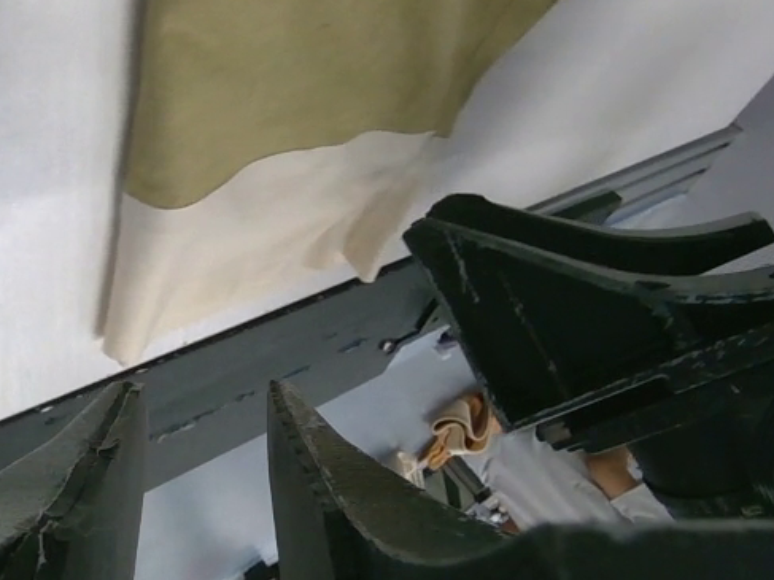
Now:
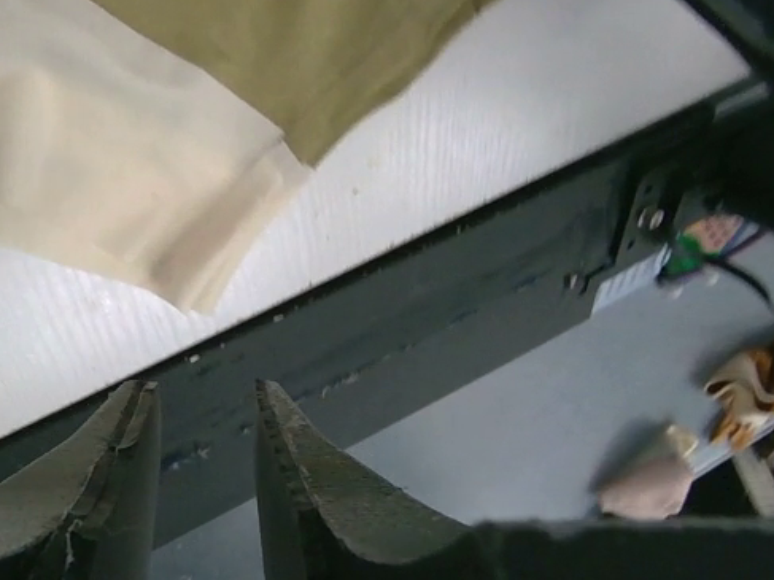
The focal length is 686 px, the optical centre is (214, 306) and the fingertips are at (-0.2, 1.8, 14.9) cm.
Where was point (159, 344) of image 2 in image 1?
[19, 397]
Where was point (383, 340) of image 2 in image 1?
[226, 391]
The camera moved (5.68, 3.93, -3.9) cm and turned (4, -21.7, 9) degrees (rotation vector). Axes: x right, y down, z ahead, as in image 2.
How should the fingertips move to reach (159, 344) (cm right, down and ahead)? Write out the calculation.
Same point in image 1: (19, 397)
Lens distortion: small
With the camera's turn undone = (19, 397) rotated by (-4, 21.7, -9) degrees = (302, 452)
Shift in x = 302 - 159 = 143 px
Pixels from centre = 302 - 214 = 88 px
Depth = (focal length · move right - pixels from centre · move ahead) / shift = (686 · 5.68 - 88 · (-3.9)) / 143 = (3896.48 - (-343.2)) / 143 = 4239.68 / 143 = 29.6 cm
Right of the camera = (x - centre x) · depth / focal length = (159 - 214) · 29.6 / 686 = -2.4 cm
Down from the camera = (y - centre y) · depth / focal length = (344 - 306) · 29.6 / 686 = 1.6 cm
From the fingertips = (right, down, depth) - fingertips = (-2.4, 1.6, 29.6) - (-0.2, 1.8, 14.9) = (-2.2, -0.2, 14.7) cm
Between the fingers? no
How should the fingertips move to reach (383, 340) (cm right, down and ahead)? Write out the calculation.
Same point in image 1: (226, 391)
Lens distortion: small
With the camera's turn undone = (226, 391) rotated by (-4, 21.7, -9) degrees = (521, 425)
Shift in x = 521 - 383 = 138 px
Pixels from centre = 521 - 214 = 307 px
Depth = (focal length · move right - pixels from centre · move ahead) / shift = (686 · 5.68 - 307 · (-3.9)) / 138 = (3896.48 - (-1197.3)) / 138 = 5093.78 / 138 = 36.9 cm
Right of the camera = (x - centre x) · depth / focal length = (383 - 214) · 36.9 / 686 = 9.1 cm
Down from the camera = (y - centre y) · depth / focal length = (340 - 306) · 36.9 / 686 = 1.8 cm
From the fingertips = (right, down, depth) - fingertips = (9.1, 1.8, 36.9) - (-0.2, 1.8, 14.9) = (9.3, 0.0, 22.0) cm
Between the fingers? no
